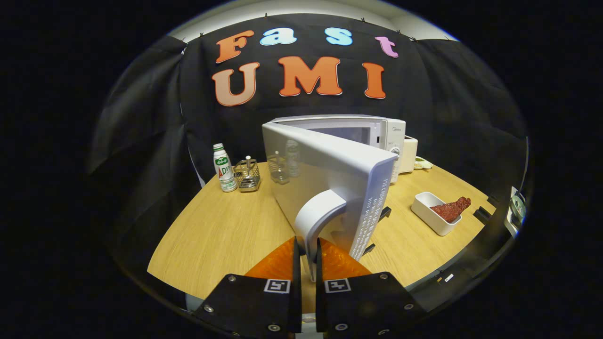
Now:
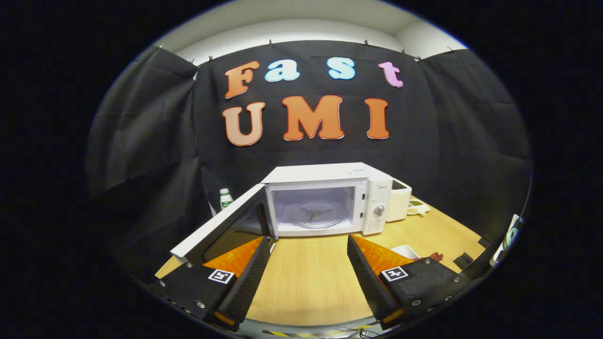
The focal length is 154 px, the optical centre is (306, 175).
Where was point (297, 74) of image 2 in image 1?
[293, 39]
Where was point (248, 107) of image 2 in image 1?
[241, 68]
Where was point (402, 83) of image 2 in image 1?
[397, 54]
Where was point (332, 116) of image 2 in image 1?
[330, 75]
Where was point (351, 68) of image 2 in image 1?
[349, 37]
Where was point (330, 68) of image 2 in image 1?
[328, 36]
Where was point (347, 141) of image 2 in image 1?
[345, 98]
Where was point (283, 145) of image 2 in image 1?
[278, 102]
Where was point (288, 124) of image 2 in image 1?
[284, 80]
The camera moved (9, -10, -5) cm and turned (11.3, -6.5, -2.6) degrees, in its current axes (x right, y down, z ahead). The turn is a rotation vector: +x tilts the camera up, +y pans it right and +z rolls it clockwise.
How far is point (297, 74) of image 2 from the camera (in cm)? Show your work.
In image 1: (293, 39)
Lens distortion: too large to triangulate
Estimated depth ≈ 75.3 cm
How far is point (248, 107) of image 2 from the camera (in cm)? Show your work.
In image 1: (241, 68)
Lens distortion: too large to triangulate
Estimated depth ≈ 81.5 cm
